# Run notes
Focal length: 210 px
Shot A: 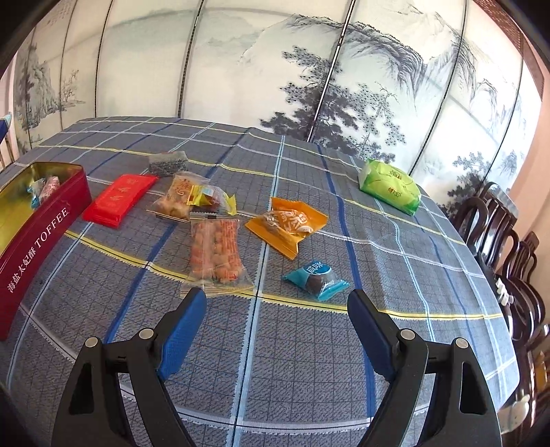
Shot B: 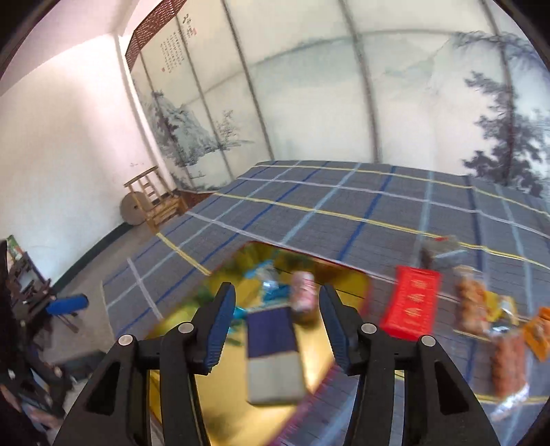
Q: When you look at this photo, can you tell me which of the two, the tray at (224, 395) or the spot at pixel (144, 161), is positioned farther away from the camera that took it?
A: the spot at pixel (144, 161)
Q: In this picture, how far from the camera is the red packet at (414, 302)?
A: ~7.2 inches
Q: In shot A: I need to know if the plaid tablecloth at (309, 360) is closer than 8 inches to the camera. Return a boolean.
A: true
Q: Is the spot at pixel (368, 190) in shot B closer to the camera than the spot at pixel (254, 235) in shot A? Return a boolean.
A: false
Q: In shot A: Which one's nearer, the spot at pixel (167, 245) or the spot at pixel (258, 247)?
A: the spot at pixel (167, 245)
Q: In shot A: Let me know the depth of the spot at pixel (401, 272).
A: ~9.8 inches
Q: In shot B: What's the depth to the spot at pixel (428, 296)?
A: ~7.2 inches
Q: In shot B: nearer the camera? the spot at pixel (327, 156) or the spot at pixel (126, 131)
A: the spot at pixel (327, 156)
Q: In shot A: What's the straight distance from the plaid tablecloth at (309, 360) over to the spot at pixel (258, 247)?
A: ~4.8 inches
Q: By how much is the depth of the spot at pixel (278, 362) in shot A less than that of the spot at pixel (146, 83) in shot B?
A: 40.4 inches
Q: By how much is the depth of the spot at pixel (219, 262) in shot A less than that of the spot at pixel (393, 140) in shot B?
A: 16.2 inches
